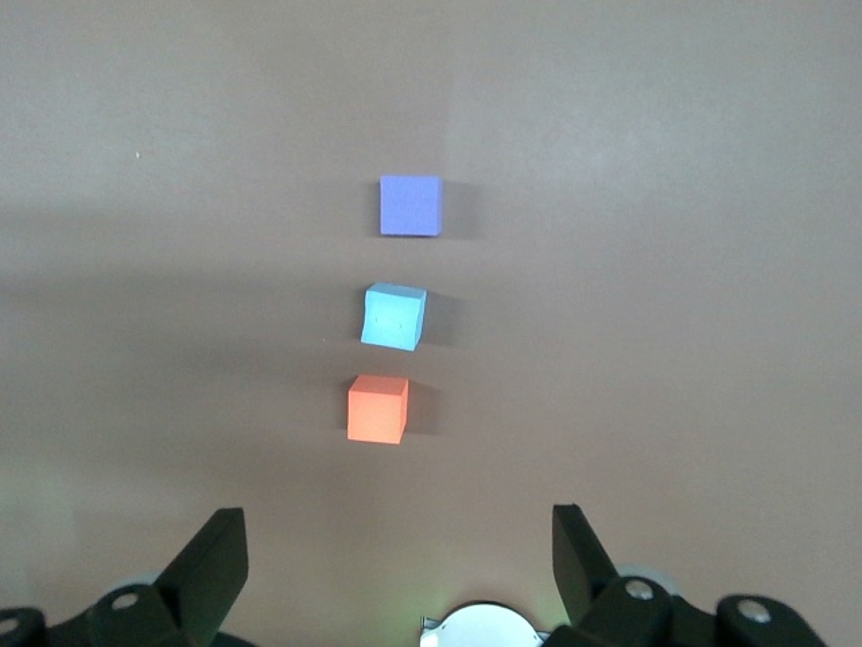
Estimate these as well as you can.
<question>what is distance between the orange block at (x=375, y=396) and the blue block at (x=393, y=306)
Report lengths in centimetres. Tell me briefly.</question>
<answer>11.0 centimetres</answer>
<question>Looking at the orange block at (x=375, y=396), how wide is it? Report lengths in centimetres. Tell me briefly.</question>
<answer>I'd say 6.6 centimetres.</answer>
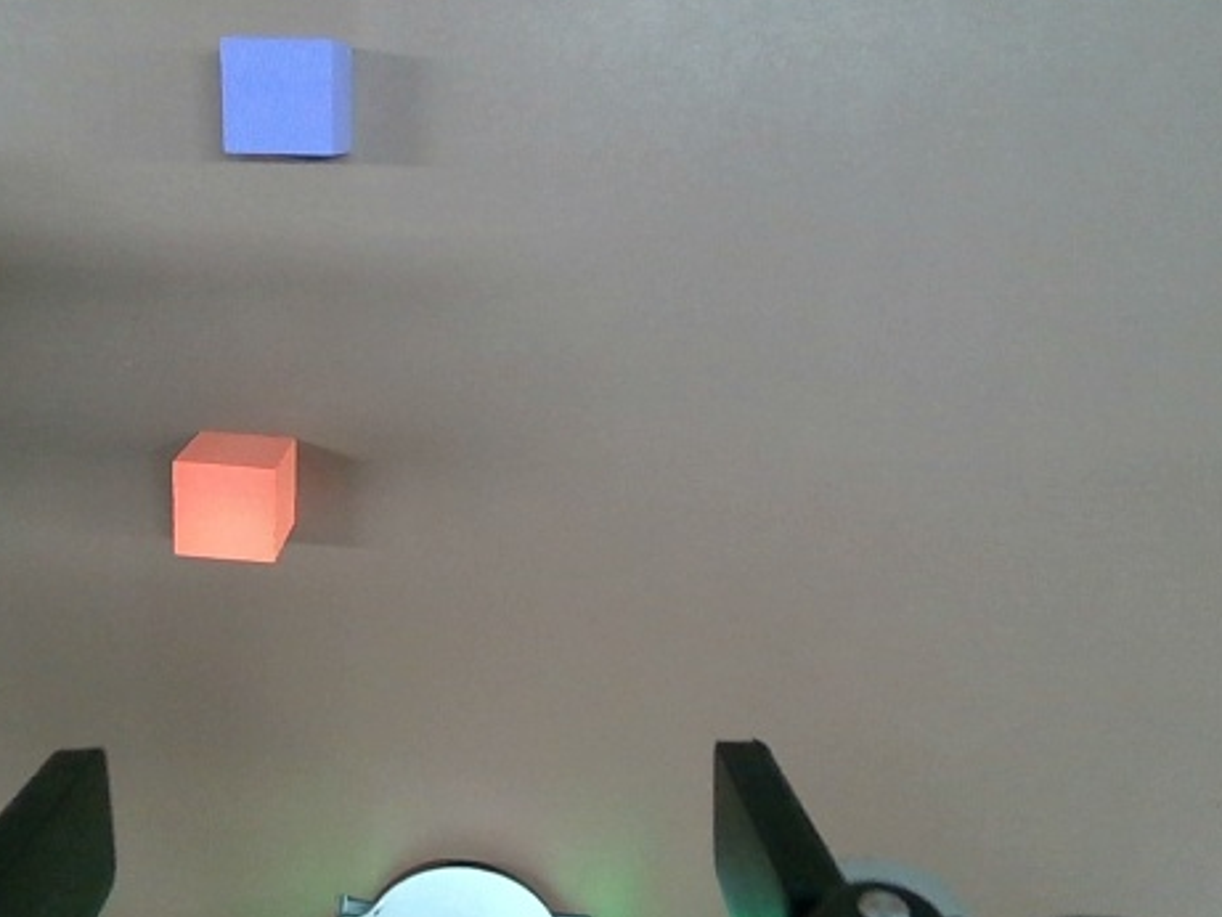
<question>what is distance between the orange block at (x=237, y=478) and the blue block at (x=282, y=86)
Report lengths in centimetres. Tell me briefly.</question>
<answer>22.7 centimetres</answer>
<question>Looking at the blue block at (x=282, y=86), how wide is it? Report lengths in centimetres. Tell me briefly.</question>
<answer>I'd say 6.8 centimetres.</answer>
